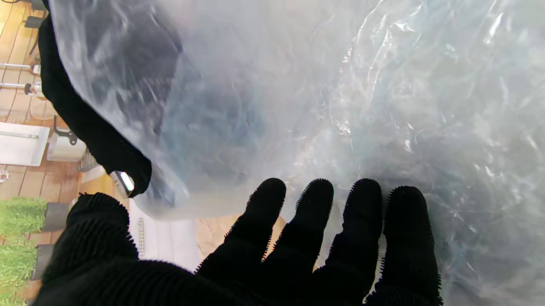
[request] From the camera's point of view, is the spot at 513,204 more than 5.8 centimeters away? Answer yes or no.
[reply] yes
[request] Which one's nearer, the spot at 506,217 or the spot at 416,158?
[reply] the spot at 506,217
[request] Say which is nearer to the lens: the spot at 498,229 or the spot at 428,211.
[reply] the spot at 498,229
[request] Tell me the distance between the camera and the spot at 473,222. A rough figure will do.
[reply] ~10 centimeters
